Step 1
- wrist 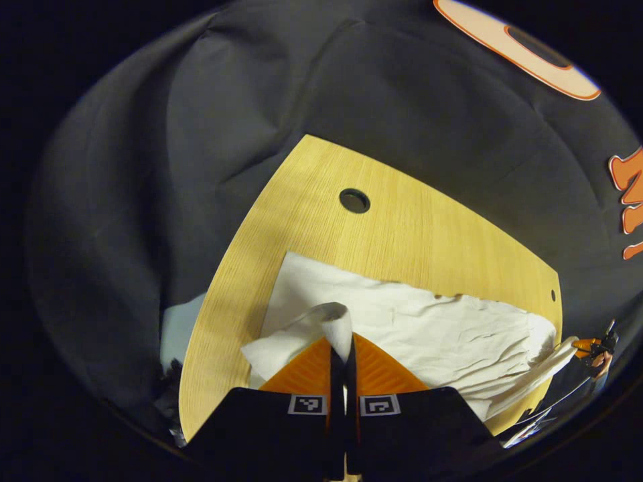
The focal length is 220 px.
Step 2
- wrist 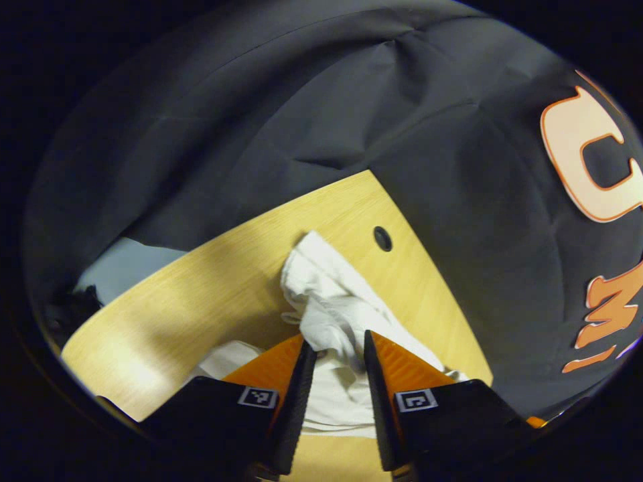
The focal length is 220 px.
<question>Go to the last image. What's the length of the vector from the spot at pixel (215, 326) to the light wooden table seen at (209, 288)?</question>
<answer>4.3 centimeters</answer>
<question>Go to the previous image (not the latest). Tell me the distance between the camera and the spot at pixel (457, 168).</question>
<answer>32.8 centimeters</answer>
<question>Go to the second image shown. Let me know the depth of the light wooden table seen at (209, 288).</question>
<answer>18.9 centimeters</answer>
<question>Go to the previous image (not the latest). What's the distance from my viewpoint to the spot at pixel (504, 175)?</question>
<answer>27.7 centimeters</answer>
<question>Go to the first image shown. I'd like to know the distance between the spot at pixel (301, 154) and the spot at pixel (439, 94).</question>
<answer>27.3 centimeters</answer>
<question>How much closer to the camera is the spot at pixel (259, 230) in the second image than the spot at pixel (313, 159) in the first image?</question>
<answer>12.4 centimeters</answer>
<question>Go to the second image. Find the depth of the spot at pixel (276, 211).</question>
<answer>28.4 centimeters</answer>
